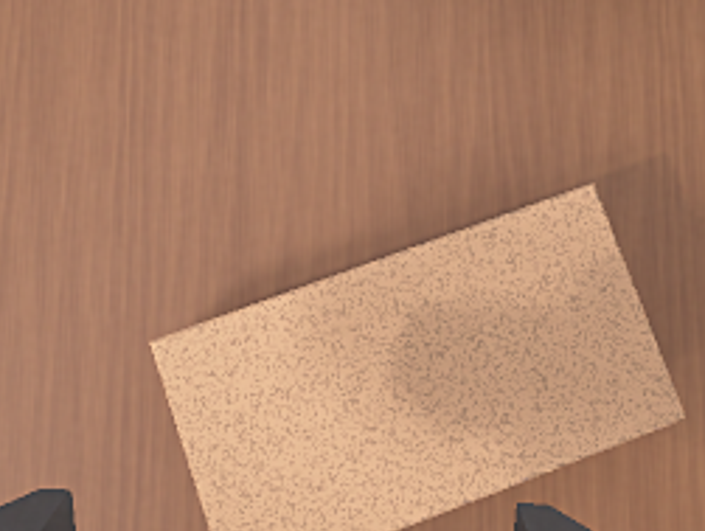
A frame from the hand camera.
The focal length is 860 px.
The camera sees the point at column 585, row 251 at a depth of 20.6 cm.
The distance between the camera and the box at column 414, row 386 comes out to 20.3 cm.
The box at column 414, row 386 lies at a distance from the point at column 315, row 96 of about 9.0 cm.
The point at column 15, row 85 lies at roughly 24.1 cm from the camera.
The point at column 372, row 51 and the point at column 46, row 254 are 10.8 cm apart.
In camera coordinates, the point at column 46, row 254 has a depth of 23.9 cm.
Measured in 3D, the distance from the point at column 585, row 251 to the point at column 15, row 85 is 16.3 cm.
